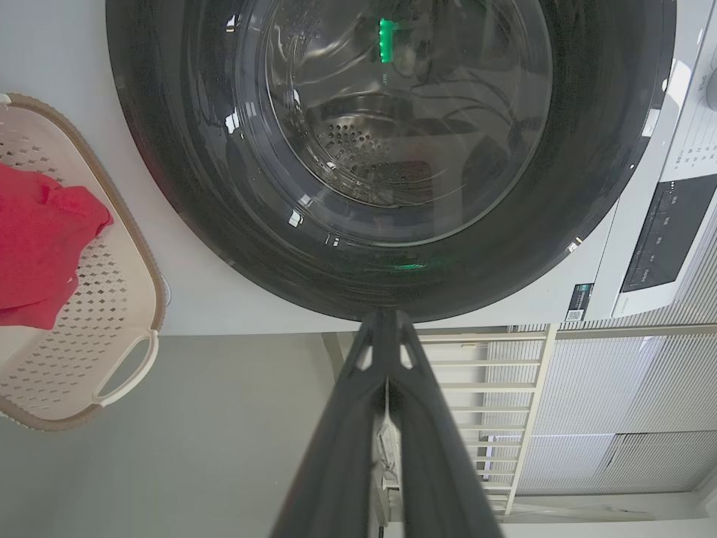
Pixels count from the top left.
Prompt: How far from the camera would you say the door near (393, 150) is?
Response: about 0.420 meters

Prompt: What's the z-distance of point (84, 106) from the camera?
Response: about 0.420 meters

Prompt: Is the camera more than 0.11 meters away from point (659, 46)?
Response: yep

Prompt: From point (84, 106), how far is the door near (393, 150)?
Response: about 0.351 meters

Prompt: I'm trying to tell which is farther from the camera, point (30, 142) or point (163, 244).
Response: point (163, 244)

